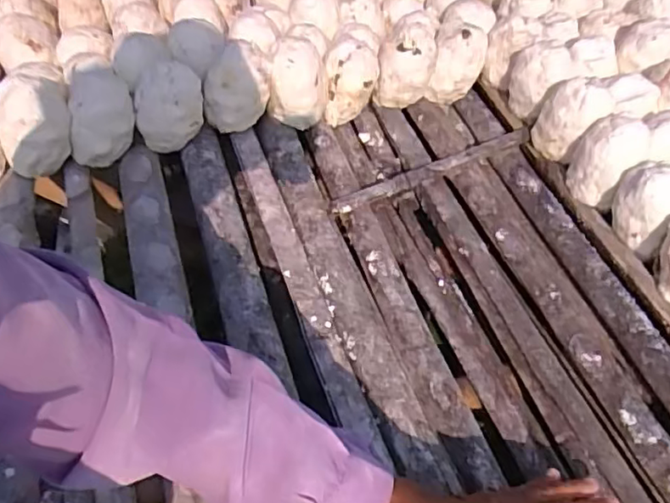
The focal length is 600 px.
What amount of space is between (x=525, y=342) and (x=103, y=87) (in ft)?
1.803

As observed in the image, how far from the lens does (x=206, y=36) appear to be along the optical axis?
0.754 metres

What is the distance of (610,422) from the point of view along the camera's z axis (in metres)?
0.564

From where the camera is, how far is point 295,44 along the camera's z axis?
73.4cm

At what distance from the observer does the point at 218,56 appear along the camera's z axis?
733 millimetres

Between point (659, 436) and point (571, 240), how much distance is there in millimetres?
238

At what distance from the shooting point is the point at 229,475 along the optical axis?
1.208 feet

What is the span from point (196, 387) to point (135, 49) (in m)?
0.497

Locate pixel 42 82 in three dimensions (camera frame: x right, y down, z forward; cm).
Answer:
(-32.9, -18.9, 66.9)

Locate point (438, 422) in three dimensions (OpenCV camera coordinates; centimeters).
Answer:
(9.5, 15.7, 55.3)

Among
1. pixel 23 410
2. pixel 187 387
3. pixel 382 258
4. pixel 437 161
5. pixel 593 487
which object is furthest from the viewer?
pixel 437 161

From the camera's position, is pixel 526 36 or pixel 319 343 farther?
pixel 526 36

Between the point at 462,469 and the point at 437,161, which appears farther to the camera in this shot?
the point at 437,161

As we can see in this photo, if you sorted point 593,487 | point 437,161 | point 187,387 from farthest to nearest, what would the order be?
1. point 437,161
2. point 593,487
3. point 187,387

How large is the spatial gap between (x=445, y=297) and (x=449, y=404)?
0.453ft

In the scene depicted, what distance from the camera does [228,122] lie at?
74.4 cm

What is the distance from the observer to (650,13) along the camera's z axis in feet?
2.781

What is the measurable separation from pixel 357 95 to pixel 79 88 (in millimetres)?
337

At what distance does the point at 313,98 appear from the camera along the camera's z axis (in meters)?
0.757

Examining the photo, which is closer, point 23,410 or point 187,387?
point 23,410

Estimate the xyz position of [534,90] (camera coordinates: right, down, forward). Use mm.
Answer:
(257, -207, 776)

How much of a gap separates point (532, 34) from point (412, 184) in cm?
27.4

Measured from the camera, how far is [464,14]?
2.701 feet
